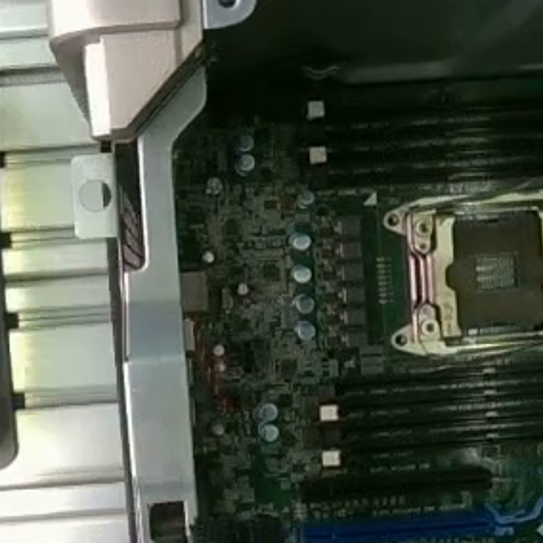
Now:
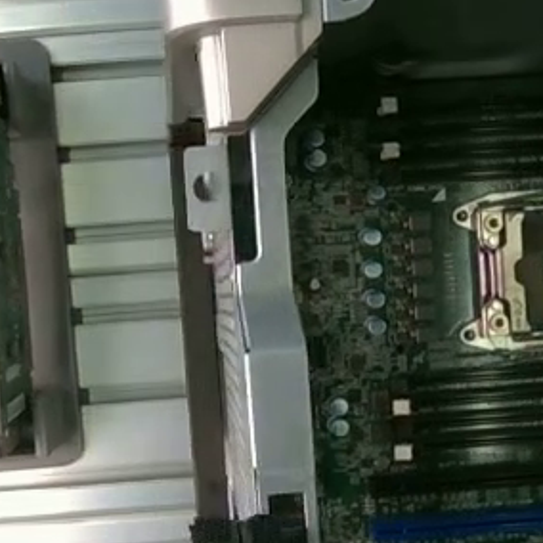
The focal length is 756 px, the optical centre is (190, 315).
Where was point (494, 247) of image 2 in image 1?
[424, 252]
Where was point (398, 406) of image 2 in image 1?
[325, 411]
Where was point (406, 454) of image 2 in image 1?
[333, 459]
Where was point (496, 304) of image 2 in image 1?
[426, 309]
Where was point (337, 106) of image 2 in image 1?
[266, 110]
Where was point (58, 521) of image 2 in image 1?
out of view
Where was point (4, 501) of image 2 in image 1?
out of view
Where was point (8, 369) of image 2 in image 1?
out of view
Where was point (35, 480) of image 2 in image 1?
out of view
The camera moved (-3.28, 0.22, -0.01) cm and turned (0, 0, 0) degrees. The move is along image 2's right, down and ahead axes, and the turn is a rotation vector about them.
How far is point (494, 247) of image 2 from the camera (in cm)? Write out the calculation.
In image 1: (424, 252)
Lens distortion: small
With the camera's turn undone = (424, 252) rotated by (0, 0, 0) degrees = (424, 252)
Disparity in x = 424 - 494 = -70 px
Pixels from centre = 424 - 190 = 234 px
Depth = (focal length · move right - pixels from centre · move ahead) / disparity = (756 · (-3.28) - 234 · (-0.01)) / (-70) = (-2479.68 - (-2.34)) / (-70) = -2477.34 / (-70) = 35.4 cm
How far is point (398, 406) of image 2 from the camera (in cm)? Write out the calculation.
In image 1: (325, 411)
Lens distortion: small
With the camera's turn undone = (325, 411) rotated by (0, 0, 0) degrees = (325, 411)
Disparity in x = 325 - 398 = -73 px
Pixels from centre = 325 - 190 = 135 px
Depth = (focal length · move right - pixels from centre · move ahead) / disparity = (756 · (-3.28) - 135 · (-0.01)) / (-73) = (-2479.68 - (-1.35)) / (-73) = -2478.33 / (-73) = 33.9 cm
